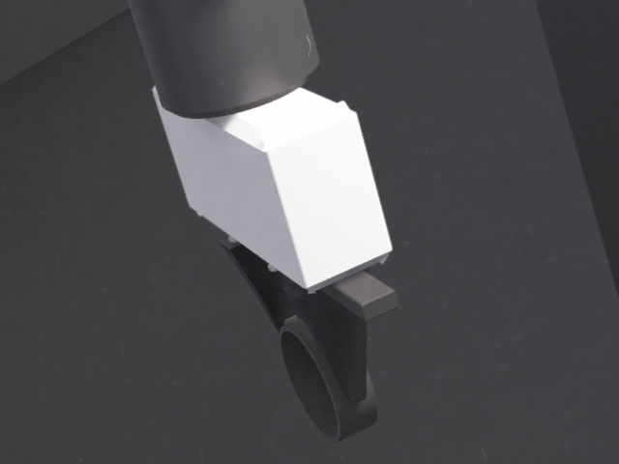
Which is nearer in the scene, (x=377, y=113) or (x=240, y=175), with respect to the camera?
(x=240, y=175)

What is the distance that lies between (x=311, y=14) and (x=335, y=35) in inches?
3.72

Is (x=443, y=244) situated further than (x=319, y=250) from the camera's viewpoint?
Yes

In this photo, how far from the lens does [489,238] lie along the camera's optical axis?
80.73 inches

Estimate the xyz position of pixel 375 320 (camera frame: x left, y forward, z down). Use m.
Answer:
(-0.089, 2.006, 0.119)

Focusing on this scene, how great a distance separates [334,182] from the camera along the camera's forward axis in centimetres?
43.0

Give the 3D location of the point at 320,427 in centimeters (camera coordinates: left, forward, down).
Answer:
(-0.4, 51.4, 6.7)

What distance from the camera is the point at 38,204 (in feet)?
8.120

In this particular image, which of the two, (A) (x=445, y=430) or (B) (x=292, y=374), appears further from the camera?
(A) (x=445, y=430)

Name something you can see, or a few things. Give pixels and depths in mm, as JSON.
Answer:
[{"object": "cap", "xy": [316, 389], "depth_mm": 523}]

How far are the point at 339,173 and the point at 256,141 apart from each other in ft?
0.085

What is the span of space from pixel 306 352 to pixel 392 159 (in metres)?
1.738

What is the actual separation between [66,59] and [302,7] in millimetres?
2406

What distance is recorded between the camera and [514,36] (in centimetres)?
238.0

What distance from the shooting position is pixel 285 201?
425mm

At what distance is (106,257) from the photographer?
230.5 cm

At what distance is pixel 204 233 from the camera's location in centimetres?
226.9

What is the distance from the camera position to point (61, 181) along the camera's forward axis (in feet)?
8.211
